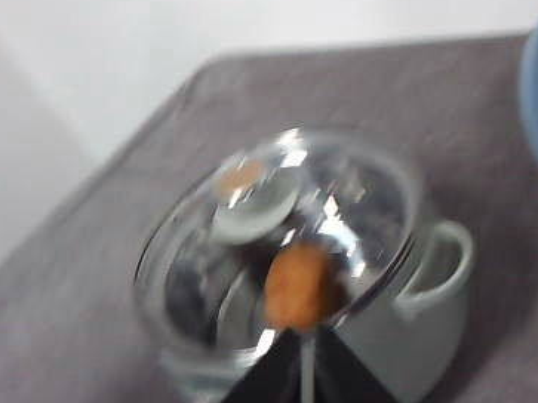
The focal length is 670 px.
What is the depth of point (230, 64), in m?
1.119
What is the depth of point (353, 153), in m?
0.558
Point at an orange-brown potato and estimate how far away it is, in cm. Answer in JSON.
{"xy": [303, 294], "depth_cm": 50.6}
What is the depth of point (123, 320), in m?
0.728
